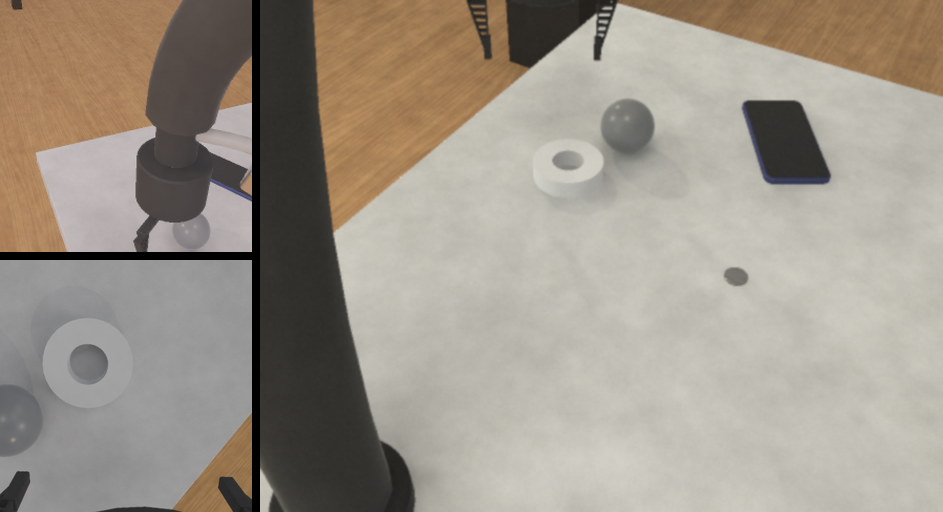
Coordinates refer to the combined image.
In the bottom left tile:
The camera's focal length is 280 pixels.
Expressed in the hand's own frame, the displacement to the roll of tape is 1 inch left, 1 inch up and 3 inches forward.
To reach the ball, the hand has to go left.
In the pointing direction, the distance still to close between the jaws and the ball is 2 inches.
